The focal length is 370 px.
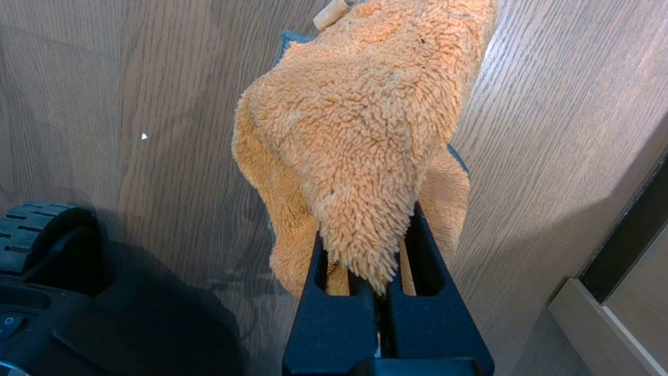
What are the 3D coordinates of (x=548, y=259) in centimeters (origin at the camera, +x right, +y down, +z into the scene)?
(29.2, 9.8, 49.5)

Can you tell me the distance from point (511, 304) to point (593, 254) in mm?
128

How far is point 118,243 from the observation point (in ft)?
1.639

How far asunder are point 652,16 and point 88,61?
1.986ft

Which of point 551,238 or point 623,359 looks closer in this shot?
point 623,359

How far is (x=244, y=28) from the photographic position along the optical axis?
38.9cm

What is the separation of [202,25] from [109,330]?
310 mm

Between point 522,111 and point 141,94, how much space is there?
0.434m

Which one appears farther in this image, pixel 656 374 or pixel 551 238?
pixel 551 238

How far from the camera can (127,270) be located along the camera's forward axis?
51.7 cm

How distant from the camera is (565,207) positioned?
18.28 inches

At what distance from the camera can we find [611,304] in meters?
0.435

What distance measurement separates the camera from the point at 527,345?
1.835ft

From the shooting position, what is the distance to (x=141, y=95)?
420 millimetres

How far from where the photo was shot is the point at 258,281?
0.513 metres

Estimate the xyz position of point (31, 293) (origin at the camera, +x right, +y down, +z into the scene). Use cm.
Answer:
(-26.6, 9.3, 32.1)

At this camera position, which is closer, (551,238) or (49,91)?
(49,91)
